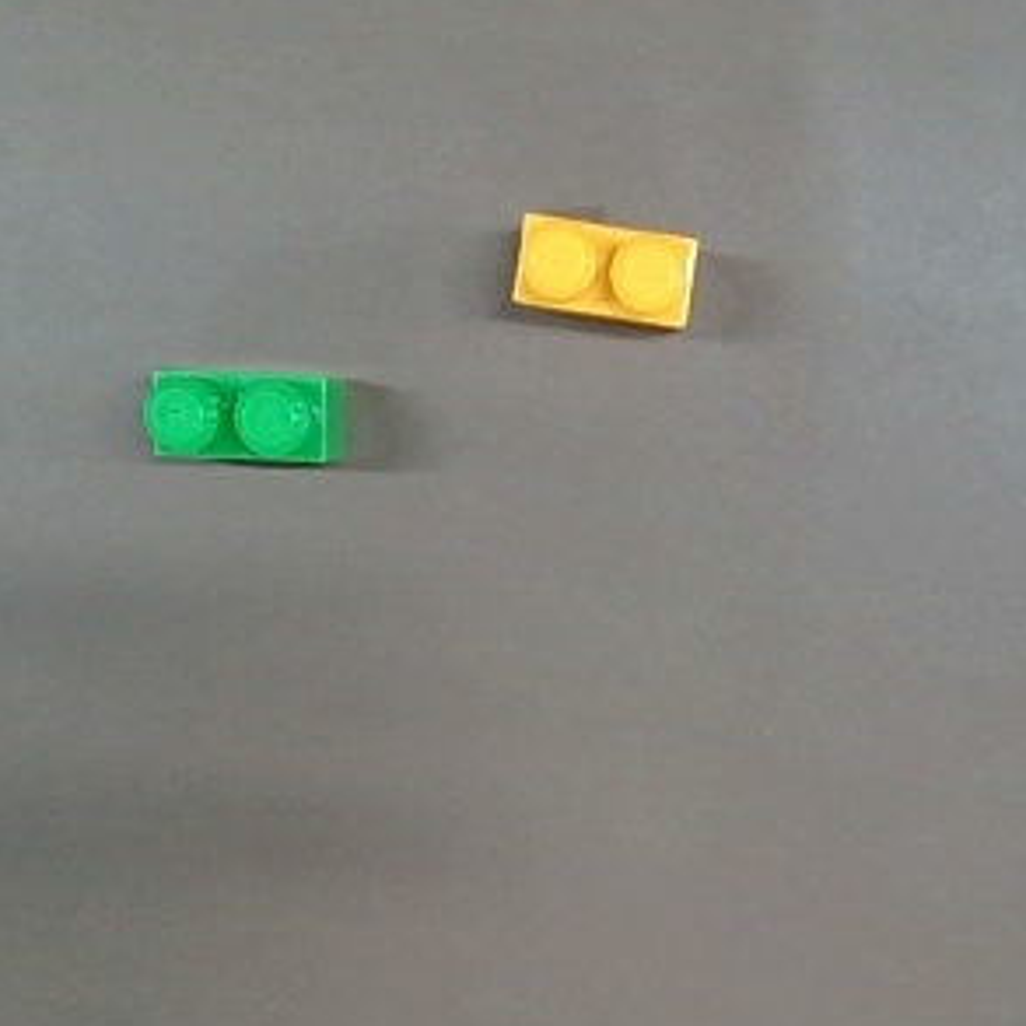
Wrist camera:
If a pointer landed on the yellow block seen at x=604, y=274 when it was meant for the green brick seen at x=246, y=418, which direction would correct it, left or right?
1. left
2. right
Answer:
1
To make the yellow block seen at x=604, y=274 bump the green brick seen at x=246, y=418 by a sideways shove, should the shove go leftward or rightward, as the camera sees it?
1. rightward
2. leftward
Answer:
2
